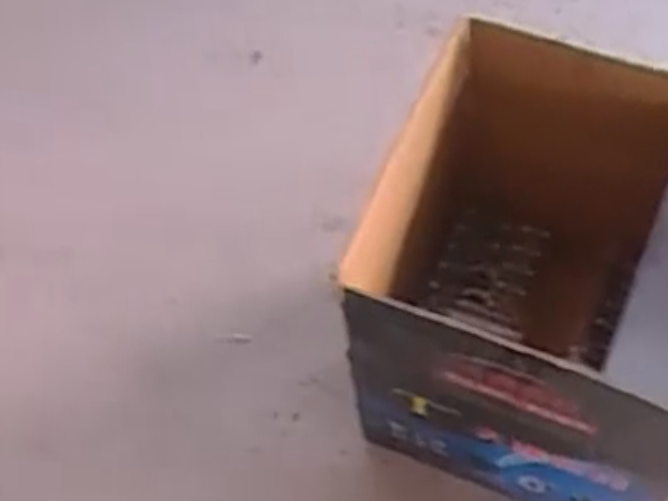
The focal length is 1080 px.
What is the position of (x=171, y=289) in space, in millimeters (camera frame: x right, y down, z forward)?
(-220, 53, 1477)

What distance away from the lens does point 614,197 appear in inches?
50.43

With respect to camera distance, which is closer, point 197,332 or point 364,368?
point 364,368

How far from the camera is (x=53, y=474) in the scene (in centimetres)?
141.5

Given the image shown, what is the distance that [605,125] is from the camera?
1163 mm

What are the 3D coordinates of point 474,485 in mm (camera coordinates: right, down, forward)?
(180, 301, 1375)

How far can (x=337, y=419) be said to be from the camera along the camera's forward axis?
1.396 metres

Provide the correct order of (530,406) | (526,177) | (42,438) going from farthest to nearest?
(42,438)
(526,177)
(530,406)

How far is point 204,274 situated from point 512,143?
50.3 centimetres

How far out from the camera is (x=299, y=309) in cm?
158.2

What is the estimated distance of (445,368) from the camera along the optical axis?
1.072m

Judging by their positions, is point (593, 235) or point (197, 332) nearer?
point (593, 235)

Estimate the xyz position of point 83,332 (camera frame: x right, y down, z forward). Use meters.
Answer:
(-0.341, 0.112, 1.490)

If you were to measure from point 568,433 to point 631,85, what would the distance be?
1.186ft

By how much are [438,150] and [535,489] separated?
0.422 m

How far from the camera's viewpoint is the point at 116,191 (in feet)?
4.987

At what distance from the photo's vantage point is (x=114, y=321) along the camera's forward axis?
148.4 centimetres

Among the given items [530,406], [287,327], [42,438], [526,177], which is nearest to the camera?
[530,406]

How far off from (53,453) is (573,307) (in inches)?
27.59

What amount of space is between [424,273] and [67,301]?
19.50 inches

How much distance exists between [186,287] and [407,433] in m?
0.385

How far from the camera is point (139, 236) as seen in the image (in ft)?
4.797

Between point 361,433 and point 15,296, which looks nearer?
point 361,433
